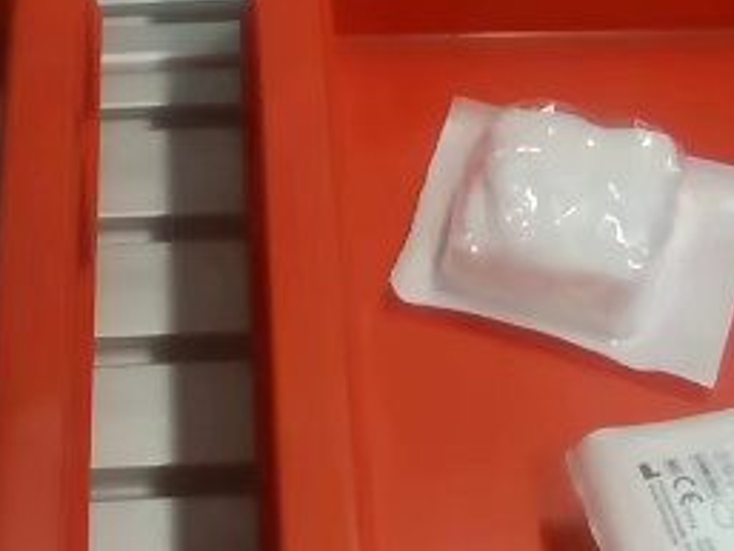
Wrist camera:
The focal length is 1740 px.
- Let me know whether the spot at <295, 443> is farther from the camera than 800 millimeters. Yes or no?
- no
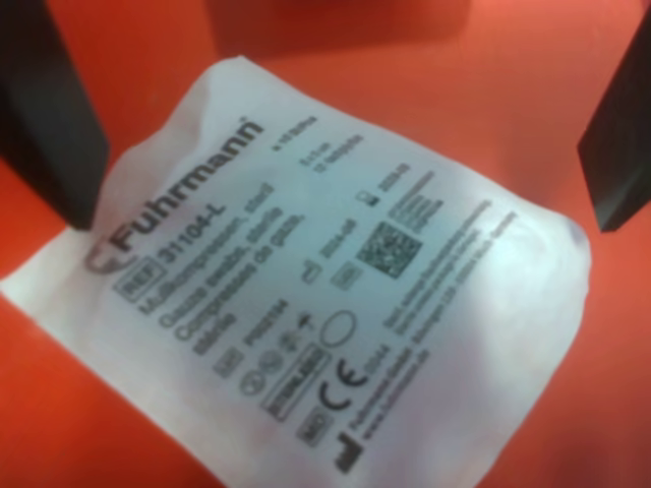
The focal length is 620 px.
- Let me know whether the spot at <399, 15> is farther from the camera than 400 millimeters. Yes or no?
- no
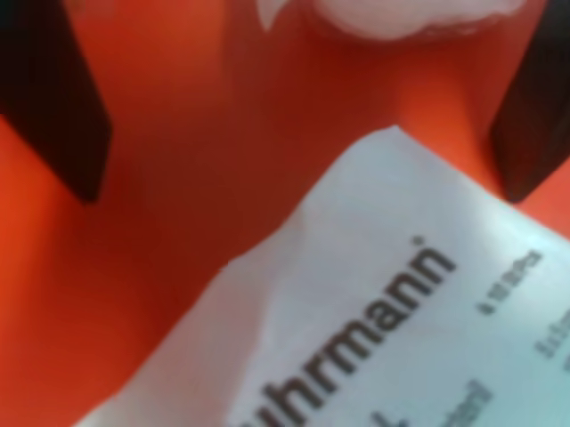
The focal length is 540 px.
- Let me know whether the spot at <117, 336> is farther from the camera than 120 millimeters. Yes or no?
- no
